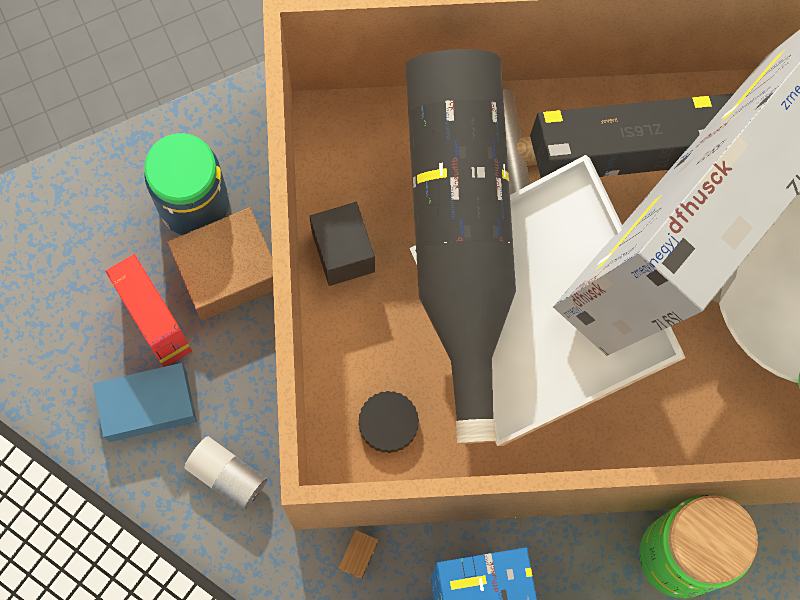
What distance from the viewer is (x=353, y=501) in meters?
1.17

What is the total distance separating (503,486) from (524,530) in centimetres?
17.3

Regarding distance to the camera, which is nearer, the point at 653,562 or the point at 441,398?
the point at 653,562

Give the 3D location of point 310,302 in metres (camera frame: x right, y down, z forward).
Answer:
(-0.077, 0.002, 1.373)

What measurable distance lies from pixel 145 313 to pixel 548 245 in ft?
1.07

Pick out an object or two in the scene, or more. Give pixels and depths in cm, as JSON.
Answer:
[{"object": "jar", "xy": [698, 546], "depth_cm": 118.7}, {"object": "cap", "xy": [388, 421], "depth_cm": 133.5}]

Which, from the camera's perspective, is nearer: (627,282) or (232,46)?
(627,282)

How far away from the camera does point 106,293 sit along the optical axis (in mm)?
1376

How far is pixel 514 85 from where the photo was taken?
1.42 meters

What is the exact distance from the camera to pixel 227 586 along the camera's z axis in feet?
4.32

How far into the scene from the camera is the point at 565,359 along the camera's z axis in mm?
1255

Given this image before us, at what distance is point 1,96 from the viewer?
2408mm

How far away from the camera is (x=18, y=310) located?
1.37m

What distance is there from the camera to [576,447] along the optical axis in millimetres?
1345

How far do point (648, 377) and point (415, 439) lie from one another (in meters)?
0.20

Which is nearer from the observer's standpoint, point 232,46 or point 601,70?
point 601,70

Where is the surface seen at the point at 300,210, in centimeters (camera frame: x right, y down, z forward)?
(-8.7, -7.8, 139.3)

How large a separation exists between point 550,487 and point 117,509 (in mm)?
376
